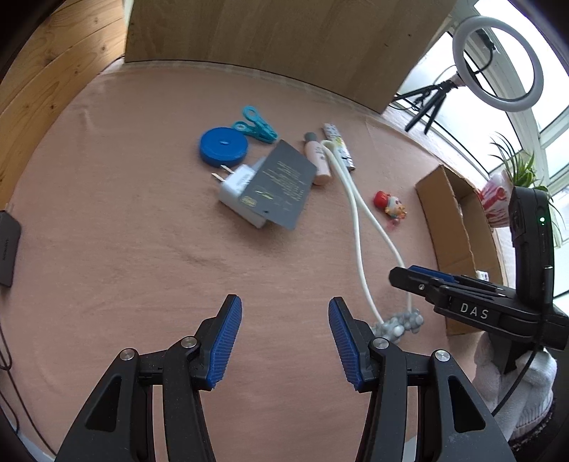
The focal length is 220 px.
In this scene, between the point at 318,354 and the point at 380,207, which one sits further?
the point at 380,207

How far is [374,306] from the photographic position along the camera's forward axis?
0.197m

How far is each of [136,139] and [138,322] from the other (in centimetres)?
18.3

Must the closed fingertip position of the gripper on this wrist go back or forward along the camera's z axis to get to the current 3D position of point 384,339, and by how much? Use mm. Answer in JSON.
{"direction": "back", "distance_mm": 54}

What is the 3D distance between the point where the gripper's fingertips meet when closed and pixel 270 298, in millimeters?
43

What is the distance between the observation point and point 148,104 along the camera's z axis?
0.642ft

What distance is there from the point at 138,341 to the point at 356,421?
205 mm

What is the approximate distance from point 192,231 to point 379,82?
17.56 inches

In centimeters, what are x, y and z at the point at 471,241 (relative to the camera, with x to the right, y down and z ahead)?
(38.0, 0.0, 32.8)

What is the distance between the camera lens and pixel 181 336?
5.33 inches

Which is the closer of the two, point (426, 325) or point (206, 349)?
point (206, 349)

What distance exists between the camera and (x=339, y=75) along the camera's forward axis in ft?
1.056

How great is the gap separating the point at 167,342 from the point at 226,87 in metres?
0.319

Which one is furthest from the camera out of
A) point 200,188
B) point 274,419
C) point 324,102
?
point 324,102

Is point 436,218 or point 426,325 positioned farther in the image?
point 436,218

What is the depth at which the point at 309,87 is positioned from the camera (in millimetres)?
332

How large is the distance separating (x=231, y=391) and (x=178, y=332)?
0.196 ft

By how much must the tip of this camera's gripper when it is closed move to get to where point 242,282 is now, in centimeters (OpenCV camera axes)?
(-3.4, -0.3, 3.6)

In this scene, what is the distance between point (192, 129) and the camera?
0.203 metres

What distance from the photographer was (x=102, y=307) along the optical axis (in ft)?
0.385

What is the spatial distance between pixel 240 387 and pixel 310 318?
8.1 centimetres

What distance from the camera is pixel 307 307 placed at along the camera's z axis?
178mm

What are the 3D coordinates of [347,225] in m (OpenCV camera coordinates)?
(0.066, -0.018, 0.227)

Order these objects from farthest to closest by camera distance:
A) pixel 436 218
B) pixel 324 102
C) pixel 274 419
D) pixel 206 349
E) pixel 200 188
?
pixel 324 102
pixel 436 218
pixel 200 188
pixel 274 419
pixel 206 349

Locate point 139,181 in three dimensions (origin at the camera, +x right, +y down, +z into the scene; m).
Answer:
(-0.134, -0.056, 0.163)

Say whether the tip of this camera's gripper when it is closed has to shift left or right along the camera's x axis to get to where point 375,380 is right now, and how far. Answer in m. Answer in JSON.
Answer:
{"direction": "right", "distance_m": 0.031}

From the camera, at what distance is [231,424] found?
120mm
